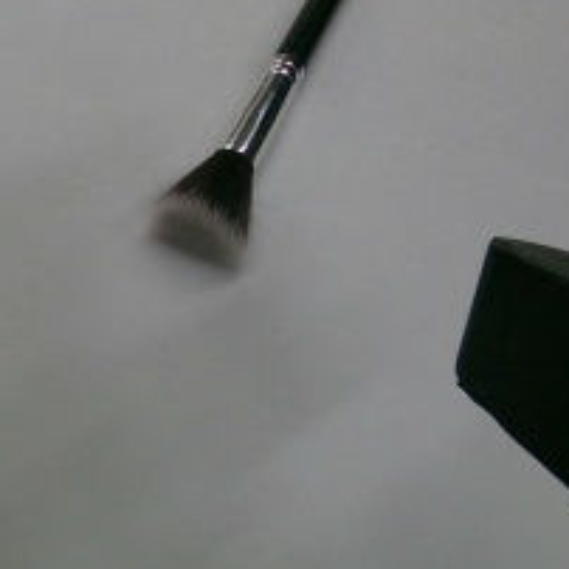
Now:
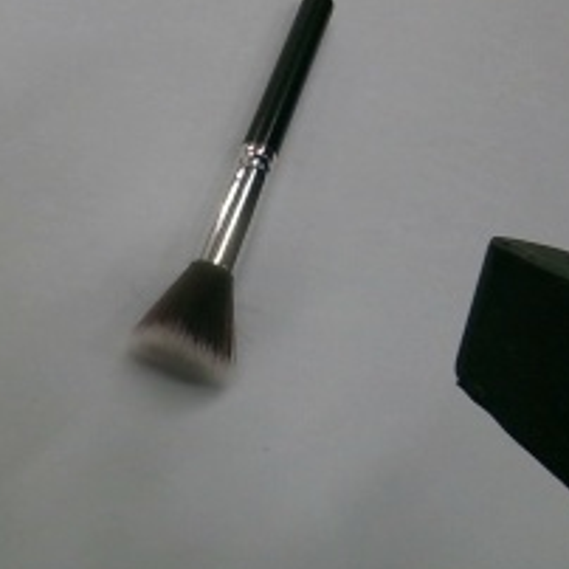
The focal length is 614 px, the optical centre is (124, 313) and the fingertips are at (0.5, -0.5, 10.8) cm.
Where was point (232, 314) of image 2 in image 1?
[250, 204]
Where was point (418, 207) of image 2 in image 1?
[443, 128]
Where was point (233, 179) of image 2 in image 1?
[261, 83]
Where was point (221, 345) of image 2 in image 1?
[236, 215]
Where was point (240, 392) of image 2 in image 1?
[255, 277]
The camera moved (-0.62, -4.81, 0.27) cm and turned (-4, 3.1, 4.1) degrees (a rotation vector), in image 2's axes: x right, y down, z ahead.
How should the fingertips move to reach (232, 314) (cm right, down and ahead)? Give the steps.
Same point in image 1: (250, 204)
Lens distortion: small
Without the rotation = (250, 204) rotated by (4, -3.1, -4.1) degrees = (208, 153)
Shift in y = 153 - 314 = -161 px
Pixels from centre = 153 - 313 = -160 px
Depth = (focal length × move down - pixels from centre × move ahead) / shift = (614 × (-4.81) - (-160) × 0.27) / (-161) = (-2953.34 - (-43.2)) / (-161) = -2910.14 / (-161) = 18.1 cm
Right of the camera = (x - centre x) × depth / focal length = (232 - 124) × 18.1 / 614 = 3.2 cm
Down from the camera = (y - centre y) × depth / focal length = (314 - 313) × 18.1 / 614 = 0.0 cm
From the fingertips = (right, down, depth) - fingertips = (3.2, 0.0, 18.1) - (0.5, -0.5, 10.8) = (2.7, 0.5, 7.3) cm
Is that point where the fingertips would close? no
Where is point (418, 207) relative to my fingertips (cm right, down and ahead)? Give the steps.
Same point in image 1: (443, 128)
Lens distortion: small
Without the rotation = (443, 128) rotated by (4, -3.1, -4.1) degrees = (394, 64)
Shift in y = 64 - 207 = -143 px
Pixels from centre = 64 - 313 = -249 px
Depth = (focal length × move down - pixels from centre × move ahead) / shift = (614 × (-4.81) - (-249) × 0.27) / (-143) = (-2953.34 - (-67.23)) / (-143) = -2886.11 / (-143) = 20.2 cm
Right of the camera = (x - centre x) × depth / focal length = (418 - 124) × 20.2 / 614 = 9.7 cm
Down from the camera = (y - centre y) × depth / focal length = (207 - 313) × 20.2 / 614 = -3.5 cm
From the fingertips = (right, down, depth) - fingertips = (9.7, -3.5, 20.2) - (0.5, -0.5, 10.8) = (9.2, -3.0, 9.4) cm
Is that point where the fingertips would close? no
